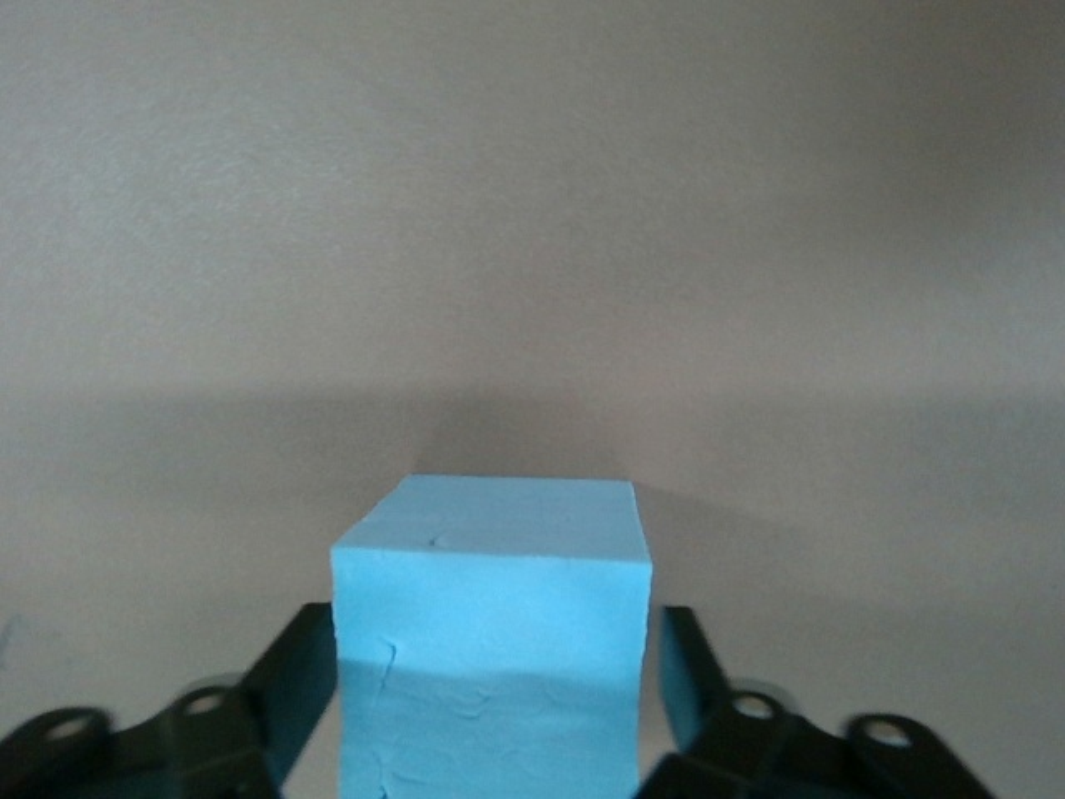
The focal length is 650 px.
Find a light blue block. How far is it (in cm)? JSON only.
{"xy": [493, 595], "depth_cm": 11.9}
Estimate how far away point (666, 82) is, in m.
0.157
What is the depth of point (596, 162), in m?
0.161
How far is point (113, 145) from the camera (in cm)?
17.1
